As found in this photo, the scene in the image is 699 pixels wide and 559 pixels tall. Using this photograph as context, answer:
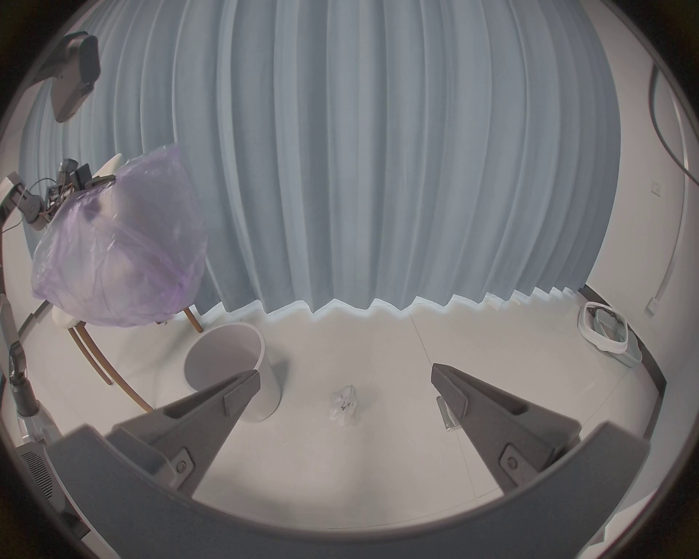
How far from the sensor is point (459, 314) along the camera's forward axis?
0.795 m

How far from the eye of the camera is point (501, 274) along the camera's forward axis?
710 millimetres

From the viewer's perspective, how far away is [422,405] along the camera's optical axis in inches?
18.99

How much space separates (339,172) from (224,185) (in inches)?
16.69

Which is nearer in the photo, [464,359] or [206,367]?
[206,367]

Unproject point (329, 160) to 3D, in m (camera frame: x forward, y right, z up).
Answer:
(0.534, -0.060, 0.384)

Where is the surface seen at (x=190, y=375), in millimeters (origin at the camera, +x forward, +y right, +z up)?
(342, -386, -231)

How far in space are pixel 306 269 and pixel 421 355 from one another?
0.537m

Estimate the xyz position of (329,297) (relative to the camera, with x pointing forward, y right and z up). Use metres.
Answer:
(0.838, -0.086, -0.076)

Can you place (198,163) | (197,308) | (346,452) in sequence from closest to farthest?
(346,452) → (198,163) → (197,308)

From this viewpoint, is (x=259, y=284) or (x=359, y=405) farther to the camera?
(x=259, y=284)

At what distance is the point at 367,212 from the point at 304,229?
212mm

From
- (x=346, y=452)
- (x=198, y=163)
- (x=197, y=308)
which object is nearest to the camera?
(x=346, y=452)

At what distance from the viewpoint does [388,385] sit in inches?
21.66

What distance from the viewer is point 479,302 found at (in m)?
0.792

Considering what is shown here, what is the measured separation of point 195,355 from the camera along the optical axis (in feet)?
1.286

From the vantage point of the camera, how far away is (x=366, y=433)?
42.6 cm

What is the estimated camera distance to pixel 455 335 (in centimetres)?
69.8

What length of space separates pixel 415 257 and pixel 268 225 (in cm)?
55.2

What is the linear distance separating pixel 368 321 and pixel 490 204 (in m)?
0.669

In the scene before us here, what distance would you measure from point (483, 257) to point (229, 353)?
0.996m

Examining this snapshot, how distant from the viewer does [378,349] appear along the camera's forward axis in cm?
67.6

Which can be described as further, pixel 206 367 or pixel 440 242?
pixel 440 242
